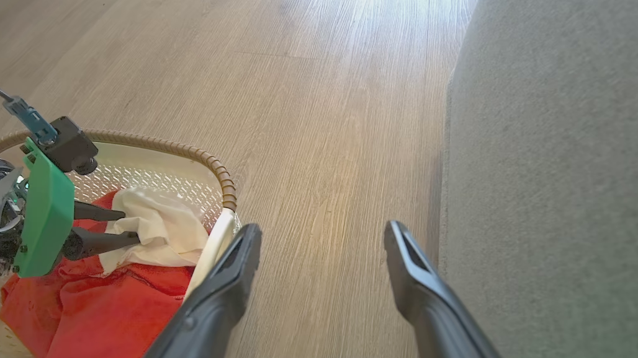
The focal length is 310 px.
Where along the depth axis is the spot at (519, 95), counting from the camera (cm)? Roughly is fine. The camera is separated from the spot at (519, 95) by 18 centimetres.
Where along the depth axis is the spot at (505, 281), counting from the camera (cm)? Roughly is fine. The camera is separated from the spot at (505, 281) by 15 centimetres.
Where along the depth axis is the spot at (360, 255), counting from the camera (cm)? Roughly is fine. The camera is separated from the spot at (360, 255) by 39 centimetres.
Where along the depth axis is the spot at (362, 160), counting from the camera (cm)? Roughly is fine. The camera is separated from the spot at (362, 160) by 47 centimetres.
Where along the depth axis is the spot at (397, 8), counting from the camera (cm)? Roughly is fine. The camera is separated from the spot at (397, 8) by 69 centimetres.
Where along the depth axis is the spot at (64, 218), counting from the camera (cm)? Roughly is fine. The camera is separated from the spot at (64, 218) by 23 centimetres.
